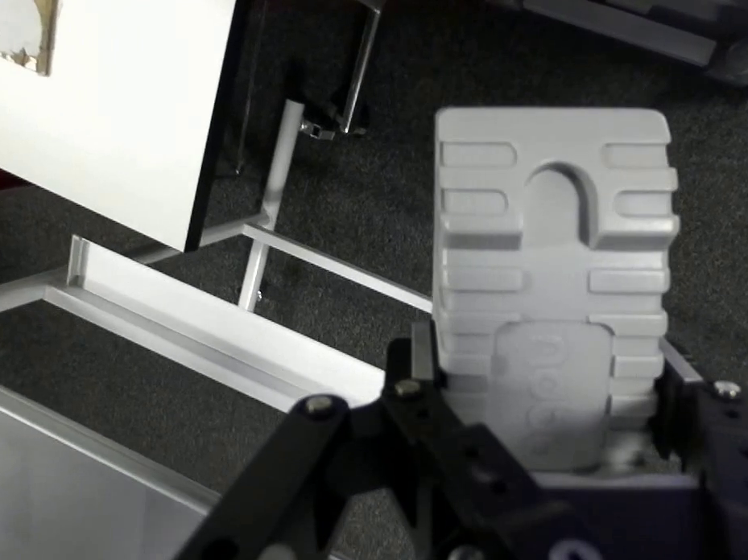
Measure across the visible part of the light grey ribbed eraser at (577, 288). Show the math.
True size ≈ 5.7 cm
Opposite edges: (433, 288), (666, 289)
Apparent size = √((666 − 433)² + (289 − 288)²) = 233 px
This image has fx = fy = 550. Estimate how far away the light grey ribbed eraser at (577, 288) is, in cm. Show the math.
Depth = focal length × true size / apparent size = 550 × 5.7 / 233 = 13.5 cm
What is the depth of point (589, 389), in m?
0.140
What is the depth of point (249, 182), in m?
1.367
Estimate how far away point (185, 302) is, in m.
0.702
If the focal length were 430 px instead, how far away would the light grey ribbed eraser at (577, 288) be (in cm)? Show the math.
Depth = focal length × true size / apparent size = 430 × 5.7 / 233 = 10.5 cm
